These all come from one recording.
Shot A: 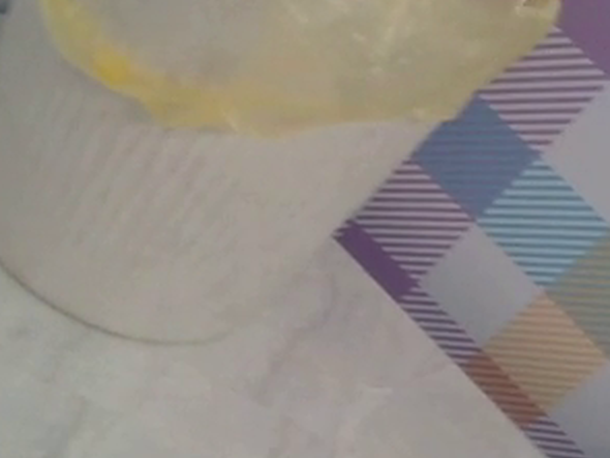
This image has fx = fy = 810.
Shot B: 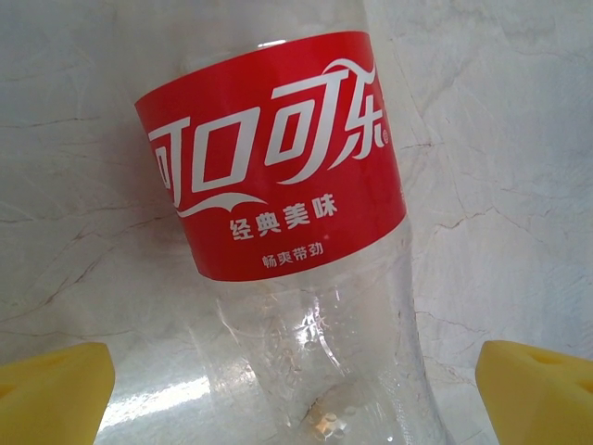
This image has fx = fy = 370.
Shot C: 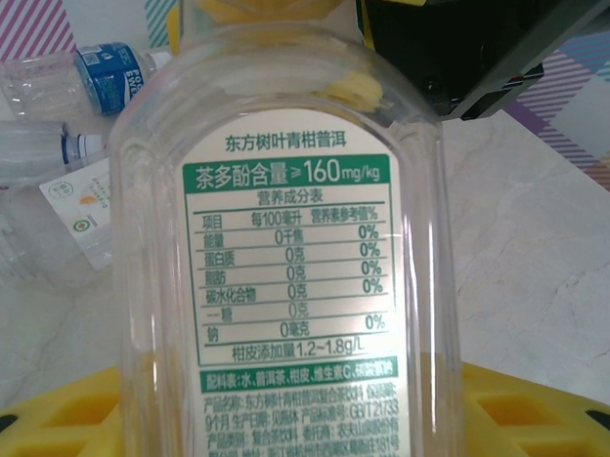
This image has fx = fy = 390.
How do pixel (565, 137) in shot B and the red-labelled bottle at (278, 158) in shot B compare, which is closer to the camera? The red-labelled bottle at (278, 158) in shot B, it seems.
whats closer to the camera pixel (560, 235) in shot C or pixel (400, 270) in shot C Looks like pixel (400, 270) in shot C.
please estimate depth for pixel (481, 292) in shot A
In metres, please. 0.751 m.
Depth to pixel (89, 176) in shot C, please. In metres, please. Maybe 0.299 m.
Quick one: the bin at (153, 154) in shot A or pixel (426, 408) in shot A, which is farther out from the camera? The farther one is pixel (426, 408) in shot A.
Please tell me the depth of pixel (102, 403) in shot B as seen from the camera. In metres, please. It's 0.089 m away.
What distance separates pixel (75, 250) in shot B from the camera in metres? Looks like 0.100 m.
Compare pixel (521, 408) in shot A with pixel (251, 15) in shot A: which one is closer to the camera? Pixel (251, 15) in shot A, by the look of it.
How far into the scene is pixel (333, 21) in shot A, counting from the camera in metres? It's about 0.350 m away.
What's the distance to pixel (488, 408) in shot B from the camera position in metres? About 0.088 m from the camera.
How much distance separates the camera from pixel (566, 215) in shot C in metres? About 0.465 m from the camera.
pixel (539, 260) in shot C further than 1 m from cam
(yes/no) no
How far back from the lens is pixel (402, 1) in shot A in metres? It's 0.348 m away.
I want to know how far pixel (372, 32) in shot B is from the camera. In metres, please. 0.166 m or so.
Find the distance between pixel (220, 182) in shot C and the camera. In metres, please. I'd estimate 0.062 m.
